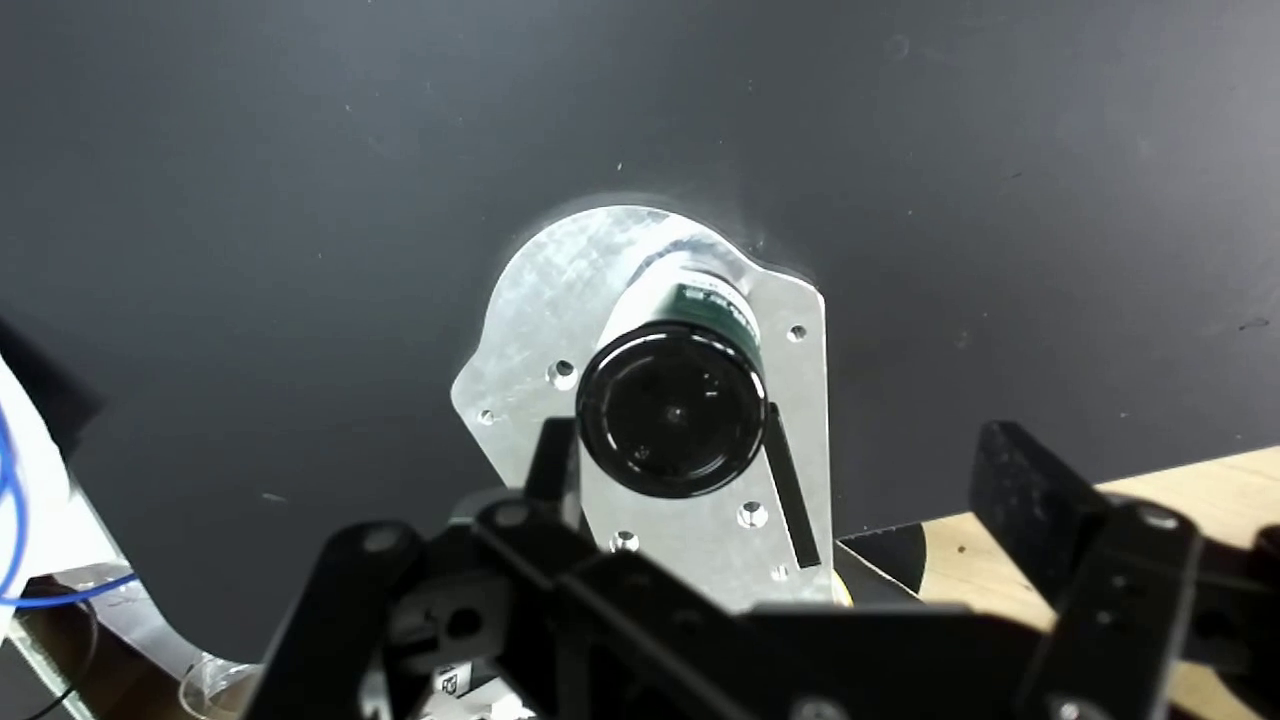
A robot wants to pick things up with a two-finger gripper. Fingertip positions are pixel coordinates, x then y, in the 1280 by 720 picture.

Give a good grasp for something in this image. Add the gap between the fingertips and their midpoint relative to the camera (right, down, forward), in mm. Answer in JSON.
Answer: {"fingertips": [[558, 370], [794, 394]], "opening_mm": 84, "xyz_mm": [11, 7, 259]}

